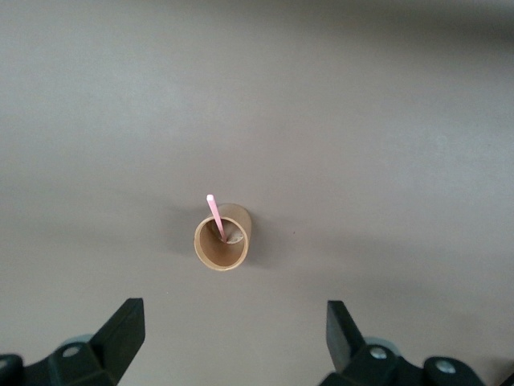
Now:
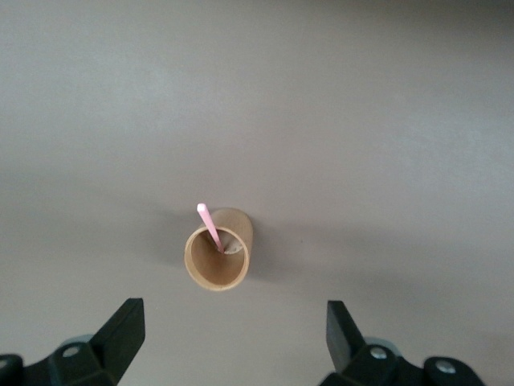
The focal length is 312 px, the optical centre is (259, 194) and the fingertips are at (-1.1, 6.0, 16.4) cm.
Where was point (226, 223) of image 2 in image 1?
[229, 215]
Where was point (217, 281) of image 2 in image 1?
[220, 263]
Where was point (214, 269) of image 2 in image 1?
[218, 254]
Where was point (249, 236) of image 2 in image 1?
[248, 227]
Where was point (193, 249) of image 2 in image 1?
[201, 236]
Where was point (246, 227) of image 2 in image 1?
[245, 219]
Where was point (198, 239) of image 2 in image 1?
[205, 228]
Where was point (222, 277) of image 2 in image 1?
[225, 261]
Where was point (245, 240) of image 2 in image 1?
[245, 229]
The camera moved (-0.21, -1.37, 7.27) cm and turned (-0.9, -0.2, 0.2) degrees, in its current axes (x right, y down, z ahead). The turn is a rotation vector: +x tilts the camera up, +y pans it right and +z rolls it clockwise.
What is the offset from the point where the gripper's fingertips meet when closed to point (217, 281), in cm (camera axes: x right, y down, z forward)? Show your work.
Same point in image 1: (220, 263)
Lens distortion: small
Without the rotation = (220, 263) rotated by (0.9, 0.2, -0.2) degrees = (221, 258)
Shift in y = 258 − 281 = -23 px
Pixels from centre = 258 − 194 = 64 px
Depth = (focal length × move down − pixels from centre × move ahead) / shift = (312 × (-1.37) − 64 × 7.27) / (-23) = (-427.44 − 465.28) / (-23) = -892.72 / (-23) = 38.8 cm
Right of the camera = (x − centre x) × depth / focal length = (217 − 259) × 38.8 / 312 = -5.2 cm
Down from the camera = (y − centre y) × depth / focal length = (281 − 194) × 38.8 / 312 = 10.8 cm
From the fingertips = (right, down, depth) − fingertips = (-5.2, 10.8, 38.8) − (-1.1, 6.0, 16.4) = (-4.1, 4.8, 22.4) cm
Between the fingers? no
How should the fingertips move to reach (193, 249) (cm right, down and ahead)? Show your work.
Same point in image 1: (201, 236)
Lens distortion: small
Without the rotation = (201, 236) rotated by (0.9, 0.2, -0.2) degrees = (202, 231)
Shift in y = 231 − 249 = -18 px
Pixels from centre = 231 − 194 = 37 px
Depth = (focal length × move down − pixels from centre × move ahead) / shift = (312 × (-1.37) − 37 × 7.27) / (-18) = (-427.44 − 268.99) / (-18) = -696.43 / (-18) = 38.7 cm
Right of the camera = (x − centre x) × depth / focal length = (193 − 259) × 38.7 / 312 = -8.2 cm
Down from the camera = (y − centre y) × depth / focal length = (249 − 194) × 38.7 / 312 = 6.8 cm
From the fingertips = (right, down, depth) − fingertips = (-8.2, 6.8, 38.7) − (-1.1, 6.0, 16.4) = (-7.1, 0.8, 22.3) cm
Between the fingers? no
